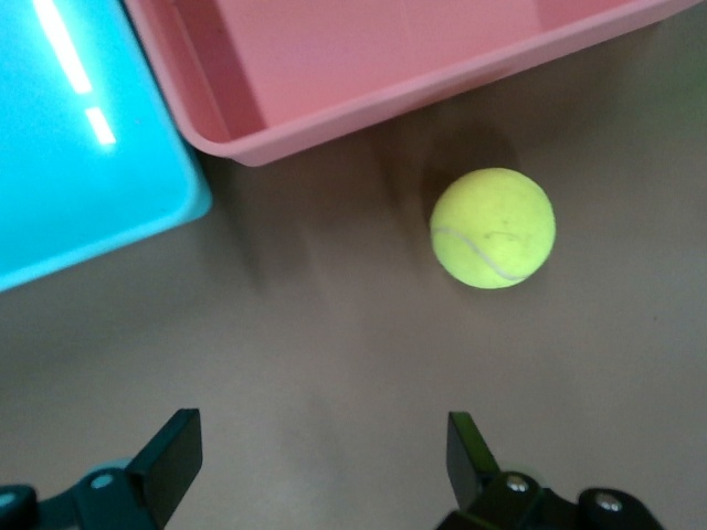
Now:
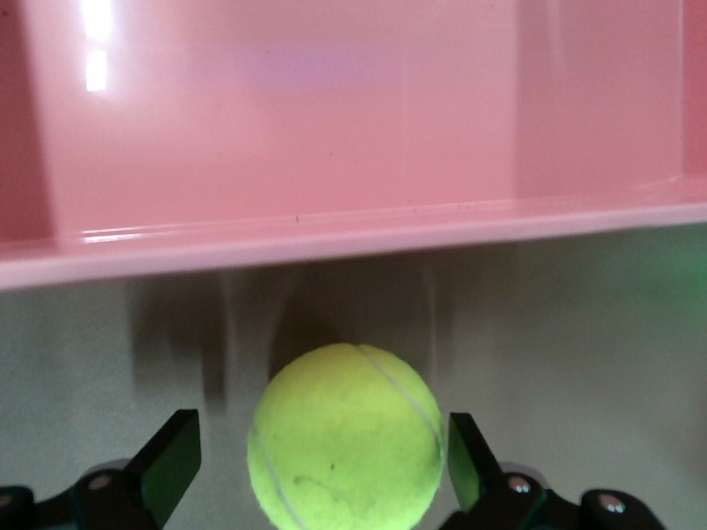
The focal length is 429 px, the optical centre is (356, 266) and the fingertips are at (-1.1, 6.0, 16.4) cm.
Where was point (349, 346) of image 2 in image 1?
[482, 169]
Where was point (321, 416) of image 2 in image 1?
[489, 199]
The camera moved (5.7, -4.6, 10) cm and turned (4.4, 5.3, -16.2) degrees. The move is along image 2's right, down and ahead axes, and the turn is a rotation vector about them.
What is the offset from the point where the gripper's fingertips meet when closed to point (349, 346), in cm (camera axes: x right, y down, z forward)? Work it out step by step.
Same point in image 1: (482, 169)
Lens distortion: small
Without the rotation = (482, 169) rotated by (-4.4, -5.3, 16.2) degrees = (456, 237)
Disparity in y = 237 - 346 = -109 px
Pixels from centre = 237 - 266 = -29 px
Depth = (focal length * move down - pixels from centre * move ahead) / disparity = (429 * (-4.6) - (-29) * 10) / (-109) = (-1973.4 - (-290)) / (-109) = -1683.4 / (-109) = 15.4 cm
Right of the camera = (x - centre x) * depth / focal length = (349 - 356) * 15.4 / 429 = -0.3 cm
Down from the camera = (y - centre y) * depth / focal length = (346 - 266) * 15.4 / 429 = 2.9 cm
From the fingertips = (right, down, depth) - fingertips = (-0.3, 2.9, 15.4) - (-1.1, 6.0, 16.4) = (0.8, -3.1, -1.0) cm
Is that point where the fingertips would close? no
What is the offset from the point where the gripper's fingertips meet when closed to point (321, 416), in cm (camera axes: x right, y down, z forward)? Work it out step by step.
Same point in image 1: (489, 199)
Lens distortion: small
Without the rotation = (489, 199) rotated by (-4.4, -5.3, 16.2) degrees = (455, 266)
Disparity in y = 266 - 416 = -150 px
Pixels from centre = 266 - 266 = 0 px
Depth = (focal length * move down - pixels from centre * move ahead) / disparity = (429 * (-4.6) - 0 * 10) / (-150) = (-1973.4 - 0) / (-150) = -1973.4 / (-150) = 13.2 cm
Right of the camera = (x - centre x) * depth / focal length = (321 - 356) * 13.2 / 429 = -1.1 cm
Down from the camera = (y - centre y) * depth / focal length = (416 - 266) * 13.2 / 429 = 4.6 cm
From the fingertips = (right, down, depth) - fingertips = (-1.1, 4.6, 13.2) - (-1.1, 6.0, 16.4) = (0.0, -1.4, -3.2) cm
Is that point where the fingertips would close? maybe
